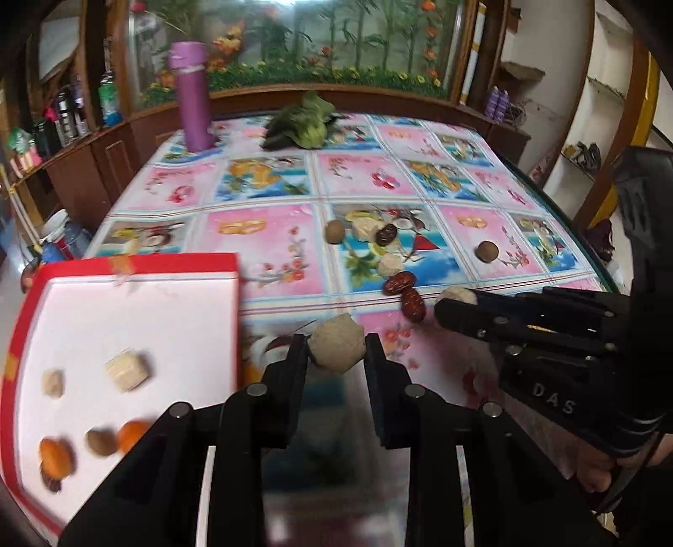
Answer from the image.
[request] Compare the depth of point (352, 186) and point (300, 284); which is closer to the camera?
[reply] point (300, 284)
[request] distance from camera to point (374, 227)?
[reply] ~25.1 cm
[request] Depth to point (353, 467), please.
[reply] ~13.0 cm
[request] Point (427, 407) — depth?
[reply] ~6.8 cm
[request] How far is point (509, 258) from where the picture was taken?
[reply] ~27.0 cm
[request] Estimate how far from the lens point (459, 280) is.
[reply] ~23.8 cm
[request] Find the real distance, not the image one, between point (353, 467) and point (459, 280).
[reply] ~19.5 cm
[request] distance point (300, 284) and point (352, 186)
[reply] ~17.6 cm
